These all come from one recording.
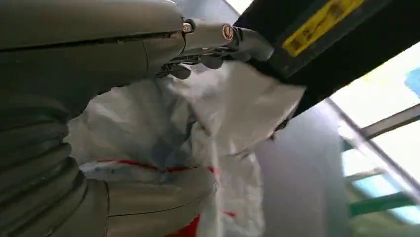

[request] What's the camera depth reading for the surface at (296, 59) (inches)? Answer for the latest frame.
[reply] around 8.1 inches
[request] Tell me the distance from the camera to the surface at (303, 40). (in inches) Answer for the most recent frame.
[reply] around 7.7 inches
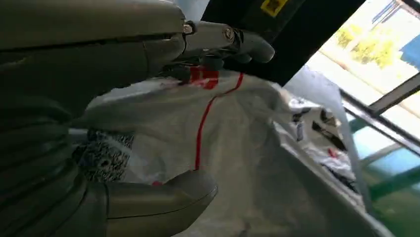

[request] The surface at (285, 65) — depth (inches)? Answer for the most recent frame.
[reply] around 9.3 inches
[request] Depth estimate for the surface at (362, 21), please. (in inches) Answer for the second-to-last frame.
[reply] around 6.6 inches
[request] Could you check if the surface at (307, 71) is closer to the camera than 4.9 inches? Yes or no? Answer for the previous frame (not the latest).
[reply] no
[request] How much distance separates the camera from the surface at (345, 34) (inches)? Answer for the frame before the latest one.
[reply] around 7.0 inches
